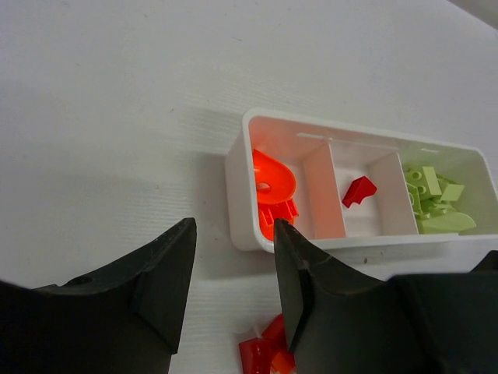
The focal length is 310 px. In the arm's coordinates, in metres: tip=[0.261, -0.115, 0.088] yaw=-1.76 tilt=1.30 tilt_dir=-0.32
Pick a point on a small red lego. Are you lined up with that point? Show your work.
Small red lego: at (362, 187)
Where the gripper would land if lowered straight down: (193, 253)
Gap right in the picture: about 0.153 m
Gap up in the picture: about 0.070 m
Picture right, in the arm's axes = (cos(yaw), sin(yaw)) = (cos(-1.76), sin(-1.76)) = (-0.188, -0.982)
Picture up, in the arm's axes = (-sin(yaw), cos(yaw)) = (0.982, -0.188)
Move = gap right * picture right + gap up * picture up = 0.153 * (-0.188, -0.982) + 0.070 * (0.982, -0.188) = (0.040, -0.163) m
New position = tip + move = (0.261, -0.115) + (0.040, -0.163) = (0.301, -0.278) m
Distance to move = sqrt(0.040^2 + (-0.163)^2) = 0.168 m
Lined up (within 0.02 m)? 0.168 >= 0.02, so no
